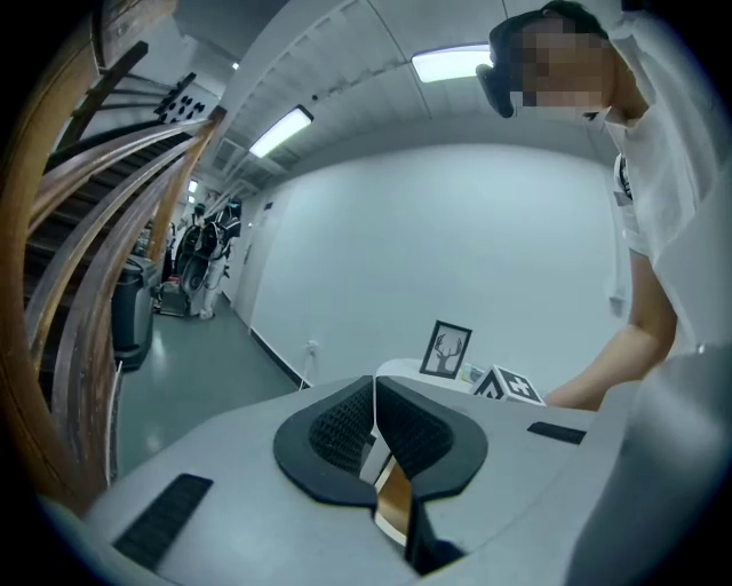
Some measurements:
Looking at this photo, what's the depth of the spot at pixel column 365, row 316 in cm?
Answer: About 109.8 cm
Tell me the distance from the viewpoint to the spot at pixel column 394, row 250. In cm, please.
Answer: About 106.6 cm
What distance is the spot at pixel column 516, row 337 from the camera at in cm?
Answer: About 66.6 cm
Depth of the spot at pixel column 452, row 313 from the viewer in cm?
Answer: About 84.2 cm
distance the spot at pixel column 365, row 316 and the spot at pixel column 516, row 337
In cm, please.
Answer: About 84.6 cm
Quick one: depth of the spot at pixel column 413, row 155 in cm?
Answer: About 110.3 cm
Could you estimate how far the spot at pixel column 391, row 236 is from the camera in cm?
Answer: About 109.0 cm
